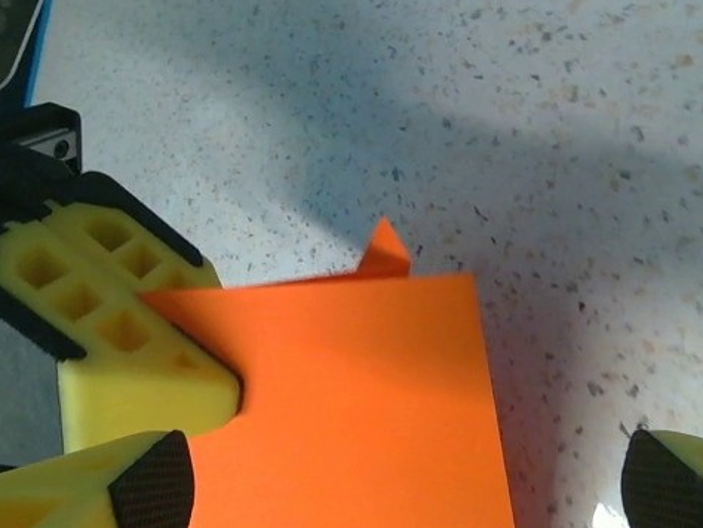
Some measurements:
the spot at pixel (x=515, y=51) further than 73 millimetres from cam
Yes.
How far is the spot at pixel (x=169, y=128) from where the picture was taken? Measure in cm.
Approx. 34.7 centimetres.
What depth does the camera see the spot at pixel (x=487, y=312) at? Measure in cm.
Approx. 17.0 centimetres.
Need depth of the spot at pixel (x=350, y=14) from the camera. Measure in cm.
Approx. 22.7 centimetres.
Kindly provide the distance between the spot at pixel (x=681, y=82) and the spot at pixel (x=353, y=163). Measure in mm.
Approx. 118 millimetres.
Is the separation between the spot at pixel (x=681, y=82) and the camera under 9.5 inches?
Yes.
